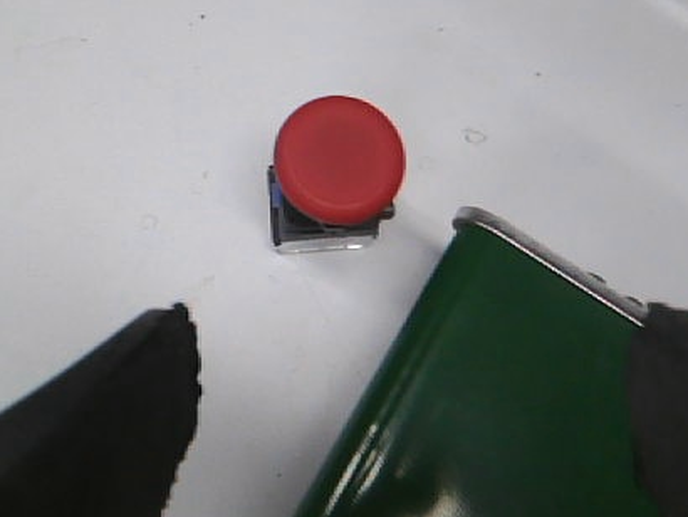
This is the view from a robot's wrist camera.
Seen from the camera, pixel [678, 472] lies at a depth of 4 inches.
From the camera's viewpoint, the closer of pixel [677, 465] and pixel [338, 376] is pixel [677, 465].
Of pixel [435, 135] and pixel [584, 351], the camera is closer to pixel [584, 351].
In camera coordinates, pixel [292, 435] has a depth of 12 inches.
Pixel [326, 334] lies at roughly 12 inches from the camera.
